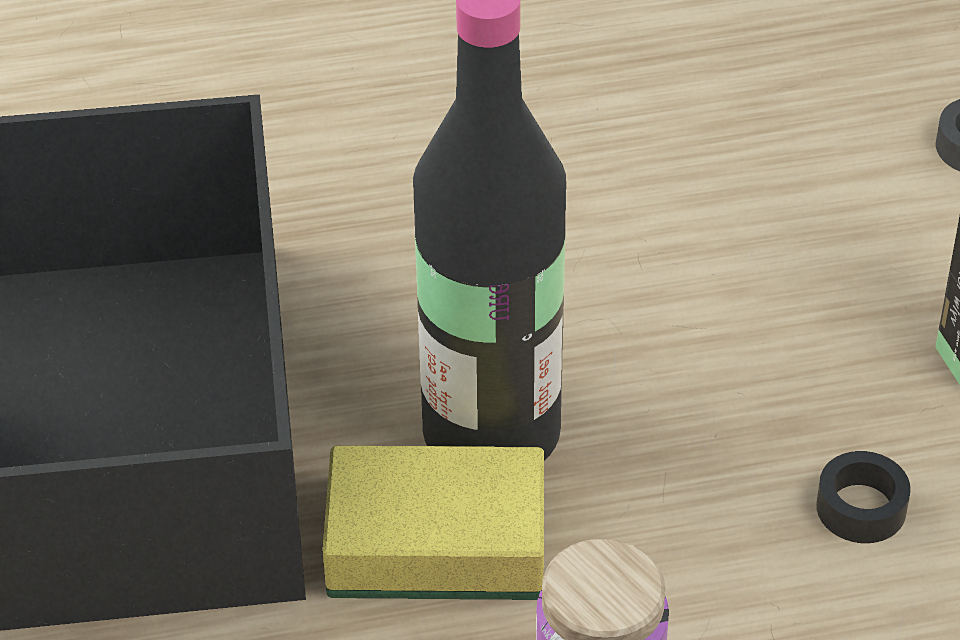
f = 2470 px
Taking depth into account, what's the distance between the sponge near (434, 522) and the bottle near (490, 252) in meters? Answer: 0.15 meters
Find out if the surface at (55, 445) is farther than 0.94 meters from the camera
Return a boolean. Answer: True
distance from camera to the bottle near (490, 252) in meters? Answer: 1.21 meters
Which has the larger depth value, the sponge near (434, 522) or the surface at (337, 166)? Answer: The surface at (337, 166)
